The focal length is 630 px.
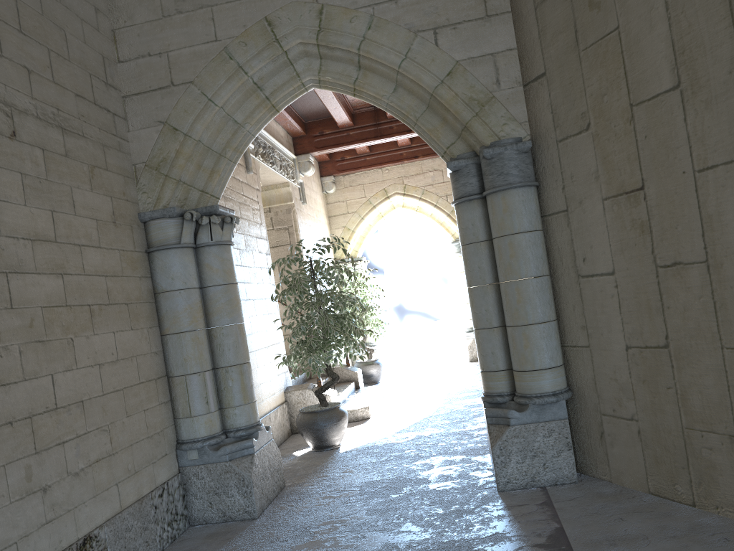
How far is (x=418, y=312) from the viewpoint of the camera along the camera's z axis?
11.0 metres

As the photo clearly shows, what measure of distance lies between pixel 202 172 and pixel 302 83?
0.75 meters

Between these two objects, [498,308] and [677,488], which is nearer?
[677,488]

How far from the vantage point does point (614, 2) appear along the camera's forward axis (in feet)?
8.73

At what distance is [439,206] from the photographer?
9039 millimetres

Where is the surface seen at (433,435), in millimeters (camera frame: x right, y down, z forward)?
(498, 977, 4774)

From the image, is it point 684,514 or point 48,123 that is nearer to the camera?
point 684,514

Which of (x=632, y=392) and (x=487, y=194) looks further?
(x=487, y=194)

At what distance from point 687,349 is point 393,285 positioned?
8.50 metres

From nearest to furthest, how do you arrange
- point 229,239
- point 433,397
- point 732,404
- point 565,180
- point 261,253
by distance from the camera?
point 732,404 < point 565,180 < point 229,239 < point 261,253 < point 433,397

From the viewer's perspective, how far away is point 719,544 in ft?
7.52

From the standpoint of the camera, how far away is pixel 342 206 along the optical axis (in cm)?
921

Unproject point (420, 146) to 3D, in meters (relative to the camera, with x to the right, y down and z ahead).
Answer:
(0.75, -2.23, 8.91)

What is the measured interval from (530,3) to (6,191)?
2.54 metres

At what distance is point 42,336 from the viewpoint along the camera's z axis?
2520 mm

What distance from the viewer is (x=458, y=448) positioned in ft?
14.0

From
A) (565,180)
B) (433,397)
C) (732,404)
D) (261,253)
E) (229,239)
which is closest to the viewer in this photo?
(732,404)

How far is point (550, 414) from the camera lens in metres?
3.20

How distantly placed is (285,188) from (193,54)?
3719mm

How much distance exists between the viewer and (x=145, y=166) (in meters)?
3.49

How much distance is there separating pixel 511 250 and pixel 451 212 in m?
5.91

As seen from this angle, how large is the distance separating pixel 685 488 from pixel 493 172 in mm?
1699

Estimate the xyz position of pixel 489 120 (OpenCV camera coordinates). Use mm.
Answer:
(622, -936, 3230)
